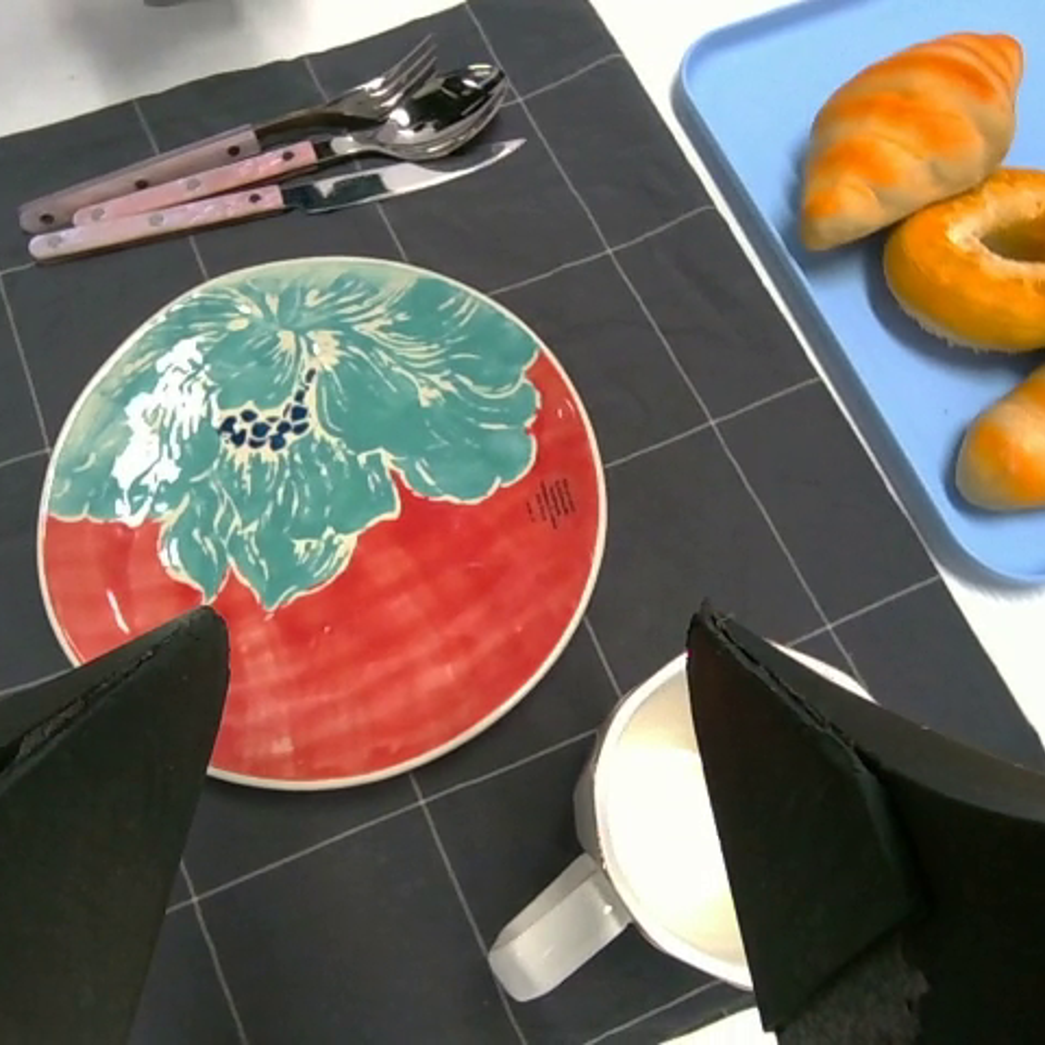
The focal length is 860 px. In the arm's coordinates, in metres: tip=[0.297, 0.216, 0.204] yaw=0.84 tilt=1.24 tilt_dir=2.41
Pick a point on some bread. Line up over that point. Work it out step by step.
Bread: at (915, 129)
Going straight down, the gripper lands at: (467, 741)
Error right in the picture ≈ 0.179 m
Error up in the picture ≈ 0.240 m
Picture right, in the arm's axes = (cos(yaw), sin(yaw)) = (cos(0.84), sin(0.84)) = (0.667, 0.745)
Picture up, in the arm's axes = (-sin(yaw), cos(yaw)) = (-0.745, 0.667)
Move = error right × picture right + error up × picture up = 0.179 × (0.667, 0.745) + 0.240 × (-0.745, 0.667) = (-0.059, 0.293) m
Goal = tip + move = (0.297, 0.216) + (-0.059, 0.293) = (0.238, 0.509) m
Length of the move = √((-0.059)² + 0.293²) = 0.299 m
Lined up before the move (within 0.02 m)? 0.299 ≥ 0.02, so no
